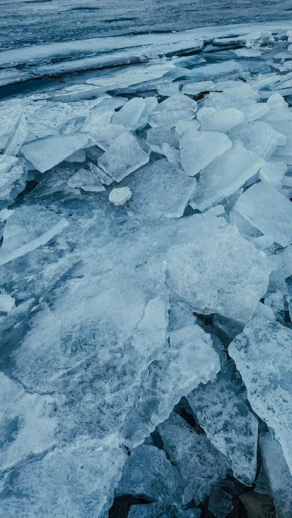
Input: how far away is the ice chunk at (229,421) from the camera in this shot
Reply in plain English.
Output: It's 1.30 m away.
